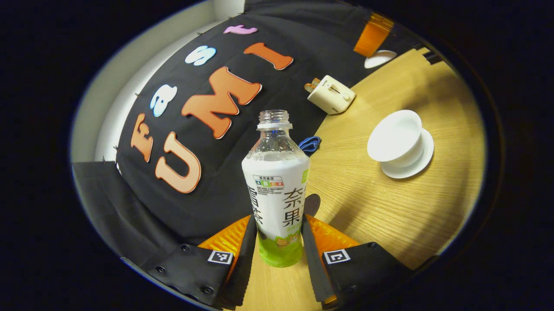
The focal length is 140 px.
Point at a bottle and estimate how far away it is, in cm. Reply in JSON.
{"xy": [275, 162], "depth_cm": 8.9}
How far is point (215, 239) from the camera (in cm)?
8.9
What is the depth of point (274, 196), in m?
0.095
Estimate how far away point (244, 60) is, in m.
0.561
